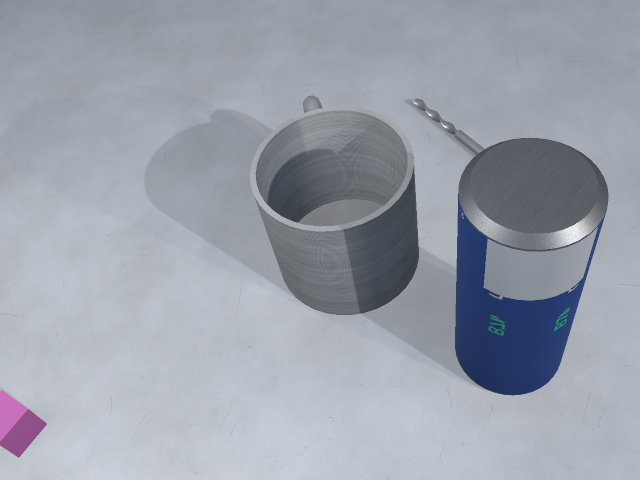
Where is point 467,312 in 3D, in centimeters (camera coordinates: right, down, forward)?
(6.4, 3.2, 30.3)

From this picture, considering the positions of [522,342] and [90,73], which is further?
[90,73]

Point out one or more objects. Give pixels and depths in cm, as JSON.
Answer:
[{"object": "can", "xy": [523, 259], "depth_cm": 24.7}]

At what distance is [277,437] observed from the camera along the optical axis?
1.152ft

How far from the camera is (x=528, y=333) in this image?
290 mm

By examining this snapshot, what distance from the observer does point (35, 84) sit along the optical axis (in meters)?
0.547

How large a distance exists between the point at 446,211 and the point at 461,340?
0.108 meters

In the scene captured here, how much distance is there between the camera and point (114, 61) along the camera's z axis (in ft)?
1.803

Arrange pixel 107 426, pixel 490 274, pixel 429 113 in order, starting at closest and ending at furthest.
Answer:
pixel 490 274
pixel 107 426
pixel 429 113

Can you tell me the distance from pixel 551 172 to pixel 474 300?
0.209 feet

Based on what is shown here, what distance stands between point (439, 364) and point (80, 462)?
0.630 feet

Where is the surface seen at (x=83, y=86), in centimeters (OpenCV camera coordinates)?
(-18.2, -11.8, 53.7)

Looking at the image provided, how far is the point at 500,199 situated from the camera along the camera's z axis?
0.823 feet

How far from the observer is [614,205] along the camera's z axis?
0.403 meters

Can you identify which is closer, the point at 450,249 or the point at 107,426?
the point at 107,426

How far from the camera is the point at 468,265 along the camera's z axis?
0.901 ft

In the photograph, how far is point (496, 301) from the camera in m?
0.276

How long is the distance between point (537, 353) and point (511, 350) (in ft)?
0.041
